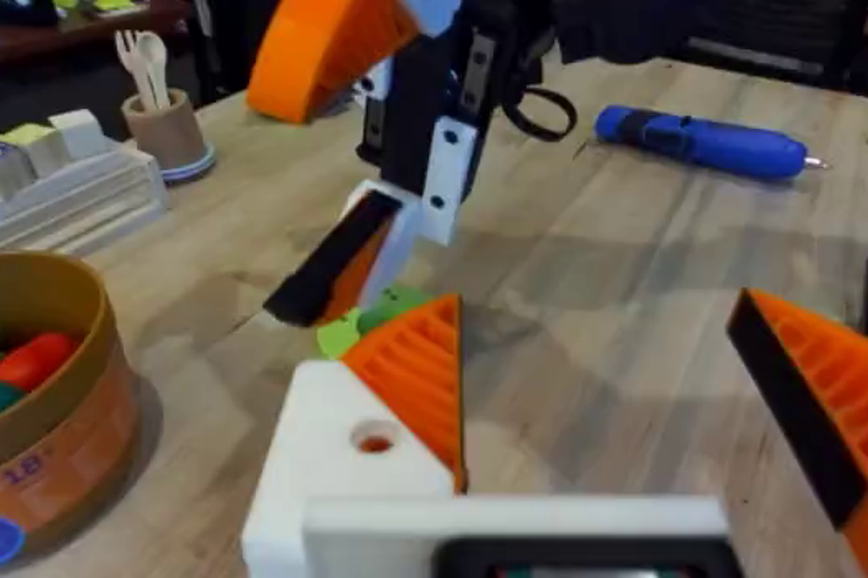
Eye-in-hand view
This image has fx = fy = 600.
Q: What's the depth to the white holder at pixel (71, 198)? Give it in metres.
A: Around 0.480 m.
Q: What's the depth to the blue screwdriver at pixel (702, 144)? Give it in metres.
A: Around 0.598 m.
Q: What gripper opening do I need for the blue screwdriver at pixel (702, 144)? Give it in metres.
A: Around 0.043 m.
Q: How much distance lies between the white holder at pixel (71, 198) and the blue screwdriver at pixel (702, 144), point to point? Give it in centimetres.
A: Around 57.0 cm.
